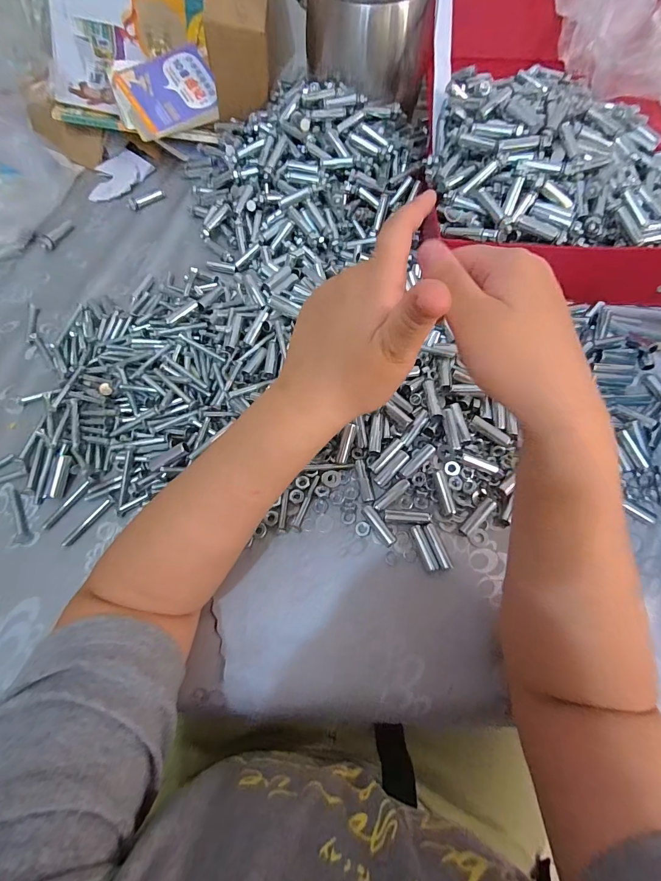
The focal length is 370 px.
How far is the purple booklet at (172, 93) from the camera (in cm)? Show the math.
Opposite edges: (117, 102), (211, 72)
True size ≈ 13.8 cm
Size in the image = √((211 - 117)² + (102 - 72)²) = 99 px
Distance = focal length · true size / size in the image = 370 · 13.8 / 99 = 51.6 cm
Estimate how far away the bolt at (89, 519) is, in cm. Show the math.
Opposite edges: (63, 546), (113, 498)
True size ≈ 6.2 cm
Size in the image = √((113 - 63)² + (546 - 498)²) = 69 px
Distance = focal length · true size / size in the image = 370 · 6.2 / 69 = 33.2 cm
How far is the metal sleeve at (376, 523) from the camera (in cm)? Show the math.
Opposite edges: (364, 505), (392, 545)
True size ≈ 4.3 cm
Size in the image = √((392 - 364)² + (545 - 505)²) = 49 px
Distance = focal length · true size / size in the image = 370 · 4.3 / 49 = 32.5 cm
